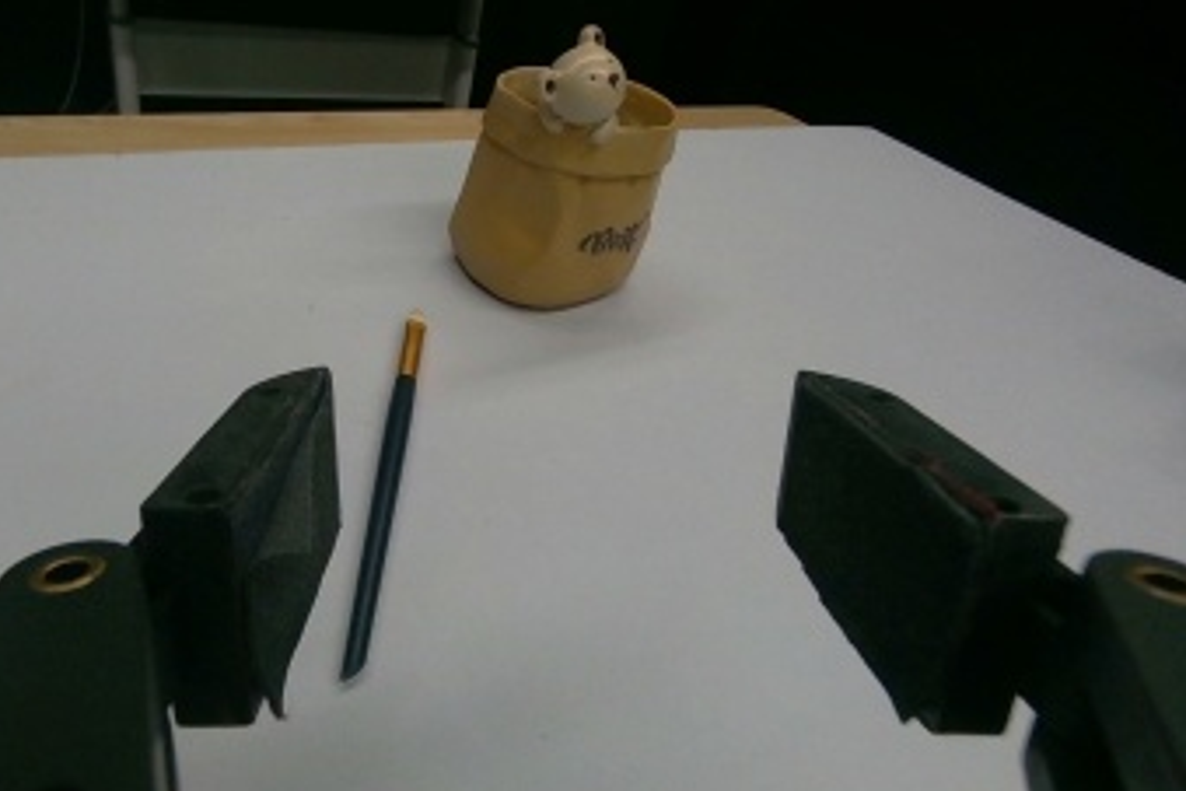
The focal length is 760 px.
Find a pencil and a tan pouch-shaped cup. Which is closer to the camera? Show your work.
Pencil: at (400, 404), depth ≈ 24.8 cm
Tan pouch-shaped cup: at (551, 222), depth ≈ 29.1 cm
Depths: 24.8 < 29.1
Closer to the camera: pencil
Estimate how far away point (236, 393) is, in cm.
24.3
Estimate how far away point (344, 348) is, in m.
0.273
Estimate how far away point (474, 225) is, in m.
0.310
